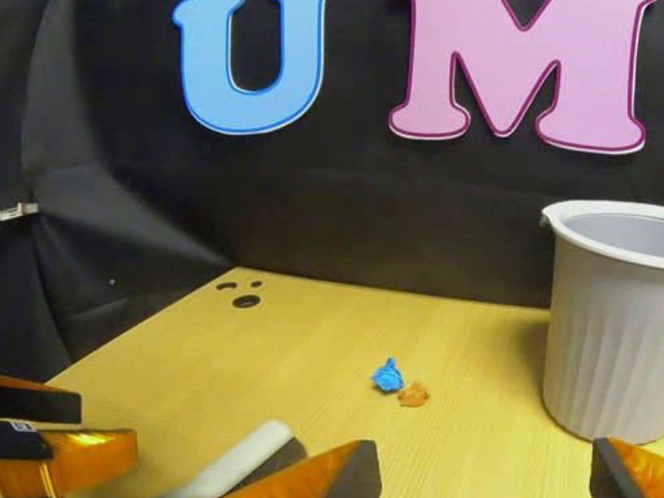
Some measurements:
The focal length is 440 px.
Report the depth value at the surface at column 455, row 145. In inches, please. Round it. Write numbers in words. twenty-two inches
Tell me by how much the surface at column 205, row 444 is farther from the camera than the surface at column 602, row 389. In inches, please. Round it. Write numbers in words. four inches
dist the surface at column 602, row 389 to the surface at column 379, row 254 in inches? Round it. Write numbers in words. seventeen inches
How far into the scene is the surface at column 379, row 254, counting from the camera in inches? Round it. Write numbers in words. twenty-eight inches
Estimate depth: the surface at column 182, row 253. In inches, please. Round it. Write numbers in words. thirty-five inches
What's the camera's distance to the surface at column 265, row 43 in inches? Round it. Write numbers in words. twenty-five inches
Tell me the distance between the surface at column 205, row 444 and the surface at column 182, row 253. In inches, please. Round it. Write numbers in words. twenty-one inches
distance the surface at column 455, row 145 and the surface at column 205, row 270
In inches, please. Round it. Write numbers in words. twenty-three inches
